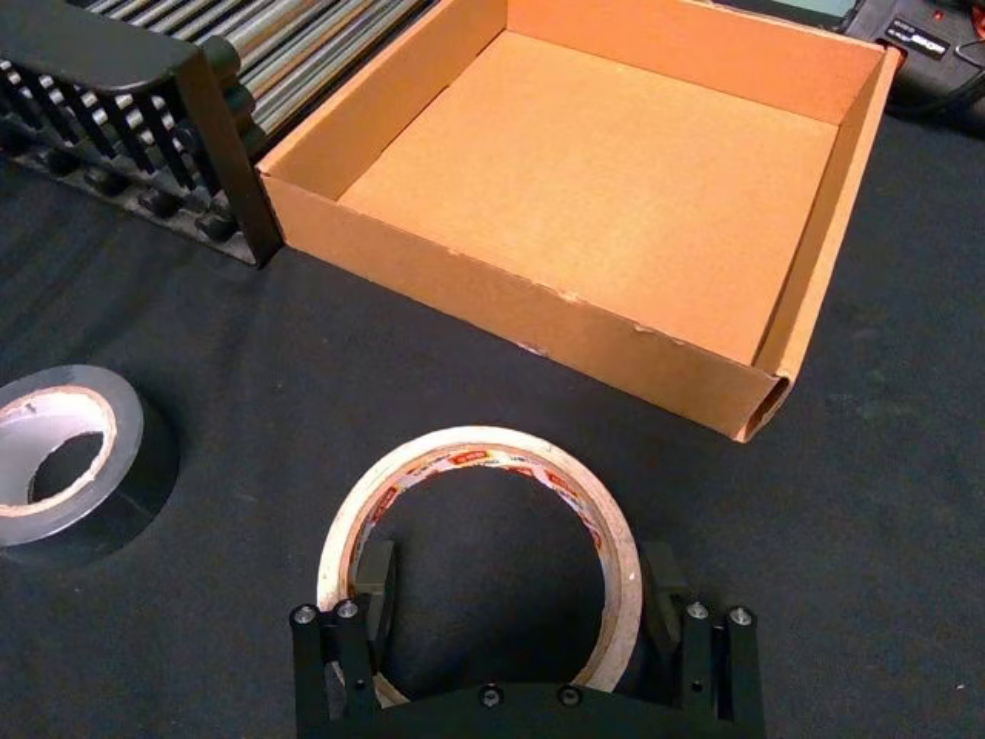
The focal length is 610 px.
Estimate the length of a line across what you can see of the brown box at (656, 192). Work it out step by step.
True size ≈ 20.1 cm
Opposite edges: (344, 88), (836, 252)
Apparent size = √((836 − 344)² + (252 − 88)²) = 519 px
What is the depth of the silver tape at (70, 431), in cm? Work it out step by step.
True size ≈ 6.1 cm
Opposite edges: (88, 367), (88, 561)
Apparent size = 561 − 367 = 194 px
Depth = focal length × true size ÷ apparent size = 610 × 6.1 ÷ 194 = 19.2 cm
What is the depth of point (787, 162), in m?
0.283
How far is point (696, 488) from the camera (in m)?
0.196
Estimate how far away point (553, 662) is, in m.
0.169
